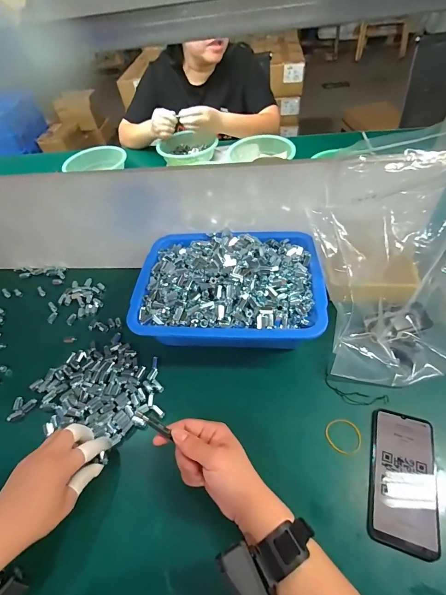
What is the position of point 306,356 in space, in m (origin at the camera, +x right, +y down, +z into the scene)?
(0.138, 0.097, 0.510)

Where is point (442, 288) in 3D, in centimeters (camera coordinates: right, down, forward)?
(37.0, -1.5, 52.0)

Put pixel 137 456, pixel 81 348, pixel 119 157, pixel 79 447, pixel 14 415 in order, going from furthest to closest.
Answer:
pixel 119 157, pixel 81 348, pixel 14 415, pixel 137 456, pixel 79 447

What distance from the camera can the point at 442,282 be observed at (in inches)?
20.57

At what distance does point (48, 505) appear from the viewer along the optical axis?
35.7cm

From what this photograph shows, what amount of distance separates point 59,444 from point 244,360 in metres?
0.30

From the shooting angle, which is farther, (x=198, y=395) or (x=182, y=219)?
(x=182, y=219)

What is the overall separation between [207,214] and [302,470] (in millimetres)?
448

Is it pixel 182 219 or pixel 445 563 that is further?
pixel 182 219

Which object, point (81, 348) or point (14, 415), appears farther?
point (81, 348)

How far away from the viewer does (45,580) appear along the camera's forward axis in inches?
13.98

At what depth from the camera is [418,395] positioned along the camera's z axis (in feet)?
1.47

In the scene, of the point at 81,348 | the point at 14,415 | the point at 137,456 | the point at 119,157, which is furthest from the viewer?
the point at 119,157

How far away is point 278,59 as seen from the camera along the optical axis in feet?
5.56

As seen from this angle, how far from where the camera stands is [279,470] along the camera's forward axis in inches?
16.94

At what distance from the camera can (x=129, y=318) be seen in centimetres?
48.4

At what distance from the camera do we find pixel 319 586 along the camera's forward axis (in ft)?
0.96

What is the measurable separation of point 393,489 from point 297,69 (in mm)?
1960

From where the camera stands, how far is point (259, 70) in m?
1.16

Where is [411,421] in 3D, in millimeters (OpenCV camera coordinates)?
(261, 172, 426)

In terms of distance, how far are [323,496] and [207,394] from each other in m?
0.21

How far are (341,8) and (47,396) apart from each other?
62.5 centimetres

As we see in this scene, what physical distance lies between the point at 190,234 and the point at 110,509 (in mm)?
453
